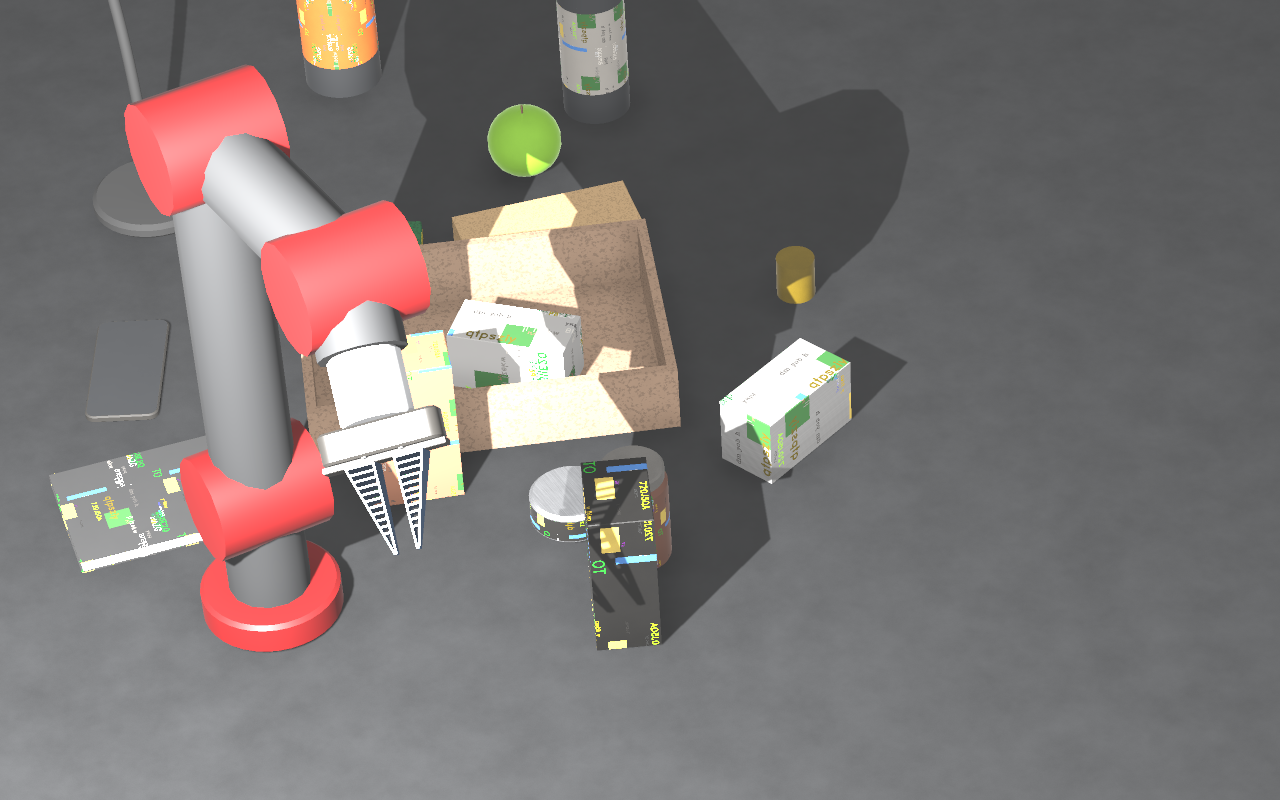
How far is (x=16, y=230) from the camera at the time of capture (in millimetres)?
4464

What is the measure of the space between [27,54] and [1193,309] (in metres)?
1.424

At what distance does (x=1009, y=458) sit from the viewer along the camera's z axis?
408.5 cm

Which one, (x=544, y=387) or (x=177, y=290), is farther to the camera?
(x=177, y=290)

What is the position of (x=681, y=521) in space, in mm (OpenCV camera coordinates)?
(42, 122, 4036)

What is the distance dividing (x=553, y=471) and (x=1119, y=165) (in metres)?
0.812

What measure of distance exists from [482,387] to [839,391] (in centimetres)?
36.4

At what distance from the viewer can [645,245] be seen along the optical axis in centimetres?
426.4

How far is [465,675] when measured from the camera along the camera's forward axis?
387.9cm

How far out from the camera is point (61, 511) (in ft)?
13.426

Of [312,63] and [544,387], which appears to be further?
[312,63]

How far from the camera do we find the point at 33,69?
4704 mm

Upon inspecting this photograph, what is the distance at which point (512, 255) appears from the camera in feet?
14.097

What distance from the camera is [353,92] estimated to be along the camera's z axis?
4.627 metres

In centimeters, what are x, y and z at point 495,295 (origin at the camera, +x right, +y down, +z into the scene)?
(-15.6, -11.3, 432.8)

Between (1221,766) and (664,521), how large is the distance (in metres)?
0.601

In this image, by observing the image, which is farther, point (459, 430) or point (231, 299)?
point (459, 430)
